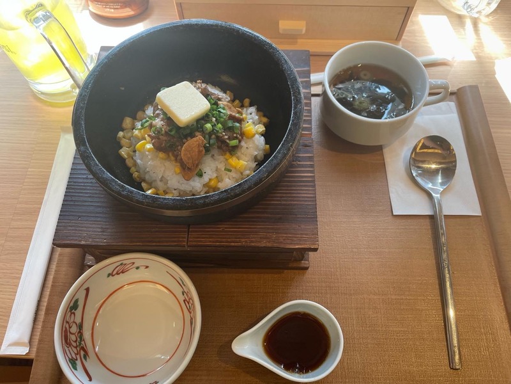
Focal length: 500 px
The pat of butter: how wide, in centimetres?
Roughly 3.2 cm.
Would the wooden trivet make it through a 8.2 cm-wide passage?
No.
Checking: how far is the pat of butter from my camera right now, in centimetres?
Roughly 37.6 cm.
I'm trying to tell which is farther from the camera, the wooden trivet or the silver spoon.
The silver spoon.
